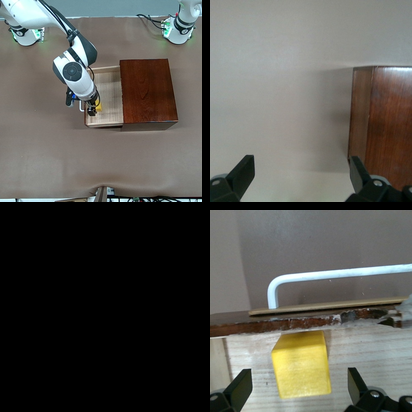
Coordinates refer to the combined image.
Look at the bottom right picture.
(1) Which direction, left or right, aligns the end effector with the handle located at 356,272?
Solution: right
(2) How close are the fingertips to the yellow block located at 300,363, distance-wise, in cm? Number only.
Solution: 3.4
